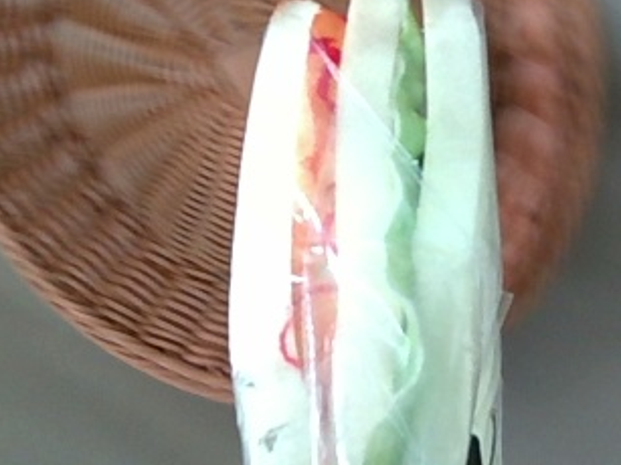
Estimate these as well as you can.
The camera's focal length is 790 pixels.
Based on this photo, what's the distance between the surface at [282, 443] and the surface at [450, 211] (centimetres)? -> 5.0 centimetres
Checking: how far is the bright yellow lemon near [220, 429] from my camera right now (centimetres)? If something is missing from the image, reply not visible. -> not visible
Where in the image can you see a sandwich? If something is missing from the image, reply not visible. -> [367, 318]
